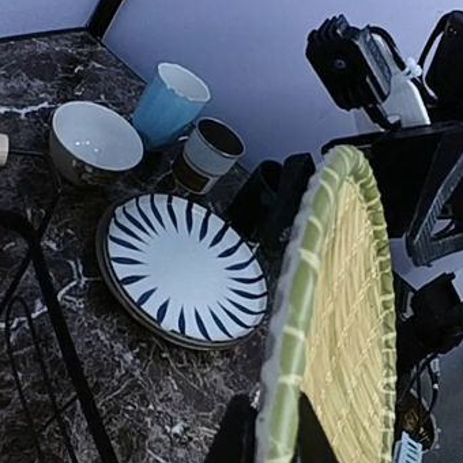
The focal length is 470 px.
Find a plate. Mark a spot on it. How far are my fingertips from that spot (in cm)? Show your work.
Where the fingertips would meet: pixel (271, 411), depth ≈ 9.2 cm
Plate: pixel (179, 267), depth ≈ 49.9 cm
Forward = object depth - fingertip depth = 49.9 - 9.2 = 40.7 cm
Right of the fingertips ≈ -9.1 cm
Down from the fingertips ≈ 6.0 cm
Total distance = √(forward² + right² + down²) = √(40.7² + (-9.1)² + 6.0²) = 42.1 cm
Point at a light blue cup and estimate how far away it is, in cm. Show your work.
Location: (176, 97)
Edge pixels: (143, 93), (189, 124)
Span in pixels = √((189 - 143)² + (124 - 93)²) = 55 px
Real span ≈ 7.6 cm
Depth = focal length · real span / span in pixels = 470 · 7.6 / 55 = 64.9 cm
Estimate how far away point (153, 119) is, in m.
0.615
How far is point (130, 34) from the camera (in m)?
0.869
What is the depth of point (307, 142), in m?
0.808
